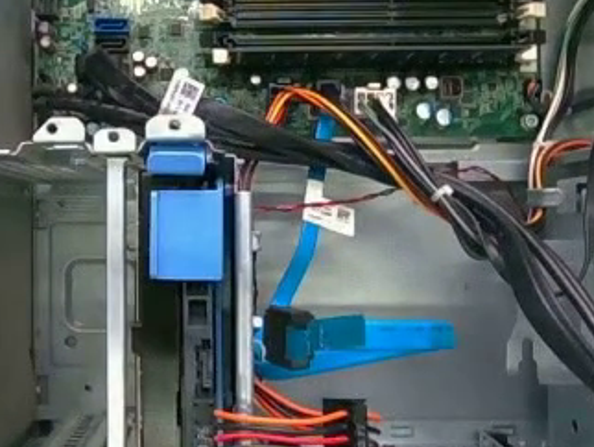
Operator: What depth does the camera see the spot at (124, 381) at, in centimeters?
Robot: 21.2 cm from the camera.
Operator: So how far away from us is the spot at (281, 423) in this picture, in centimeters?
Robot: It's roughly 21.6 cm from the lens.
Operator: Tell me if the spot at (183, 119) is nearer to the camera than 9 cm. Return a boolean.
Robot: false
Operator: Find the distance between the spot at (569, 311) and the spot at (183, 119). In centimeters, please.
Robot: Somewhere around 15.8 cm.
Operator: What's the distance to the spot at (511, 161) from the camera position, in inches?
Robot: Its depth is about 14.7 in.
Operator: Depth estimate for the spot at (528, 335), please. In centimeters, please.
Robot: Somewhere near 32.2 cm.
